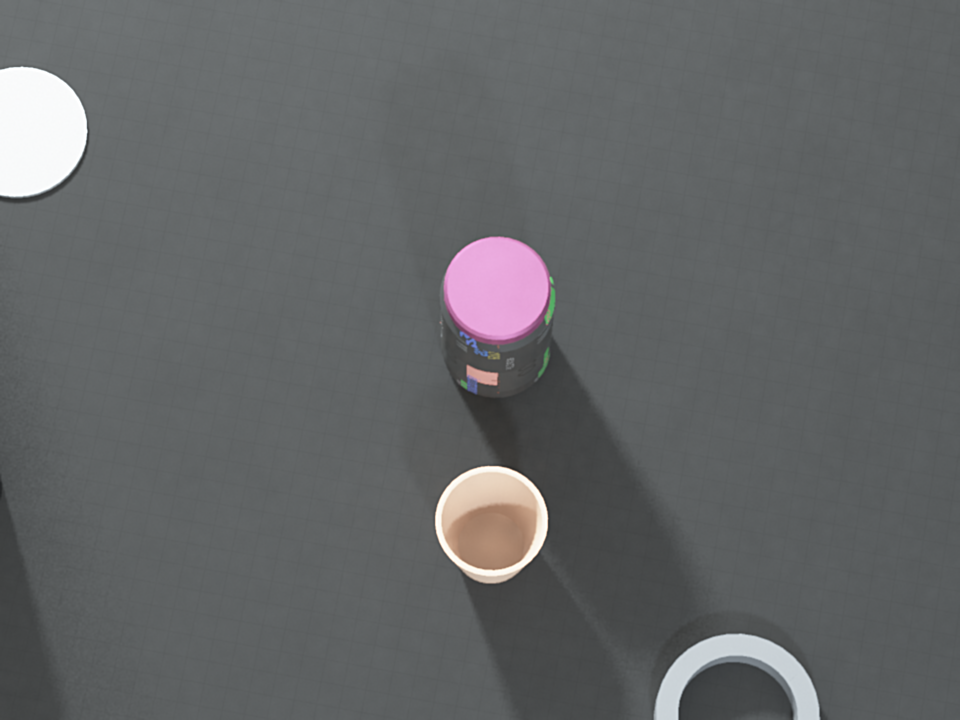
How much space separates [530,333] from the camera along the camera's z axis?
6.123 feet

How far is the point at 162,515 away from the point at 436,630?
19.4 centimetres

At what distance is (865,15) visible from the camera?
205.6cm

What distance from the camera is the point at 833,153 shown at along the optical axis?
6.658 feet

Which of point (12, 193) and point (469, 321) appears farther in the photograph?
point (12, 193)

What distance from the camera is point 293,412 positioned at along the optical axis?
6.495ft

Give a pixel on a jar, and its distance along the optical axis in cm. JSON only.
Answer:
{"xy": [496, 317], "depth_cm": 185.6}

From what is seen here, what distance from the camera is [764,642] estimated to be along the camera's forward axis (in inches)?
75.37

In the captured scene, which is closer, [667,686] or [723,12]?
[667,686]

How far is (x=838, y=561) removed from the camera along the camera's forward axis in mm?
1953

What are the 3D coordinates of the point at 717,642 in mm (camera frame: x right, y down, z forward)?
(151, 180, 1914)

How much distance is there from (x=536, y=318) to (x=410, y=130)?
0.767 ft

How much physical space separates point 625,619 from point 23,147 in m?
0.51

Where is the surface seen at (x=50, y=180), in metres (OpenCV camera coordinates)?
(-0.288, -0.120, 2.019)

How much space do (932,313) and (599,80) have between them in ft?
0.90

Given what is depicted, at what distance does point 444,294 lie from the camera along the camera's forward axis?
1.86m

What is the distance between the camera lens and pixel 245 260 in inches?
79.05
